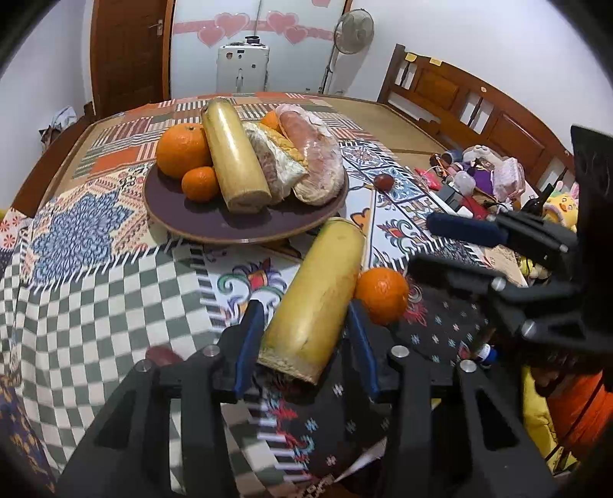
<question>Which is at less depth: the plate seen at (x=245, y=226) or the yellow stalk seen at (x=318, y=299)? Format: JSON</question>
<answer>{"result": "yellow stalk"}</answer>
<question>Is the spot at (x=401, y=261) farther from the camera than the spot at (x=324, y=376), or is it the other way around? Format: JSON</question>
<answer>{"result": "spot at (x=401, y=261)"}</answer>
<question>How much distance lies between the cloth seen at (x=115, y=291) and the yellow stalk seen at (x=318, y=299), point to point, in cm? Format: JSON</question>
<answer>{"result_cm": 14.5}</answer>
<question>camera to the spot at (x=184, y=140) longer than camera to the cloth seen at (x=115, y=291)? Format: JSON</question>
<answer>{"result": true}</answer>
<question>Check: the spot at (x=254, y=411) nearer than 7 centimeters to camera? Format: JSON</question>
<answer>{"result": false}</answer>
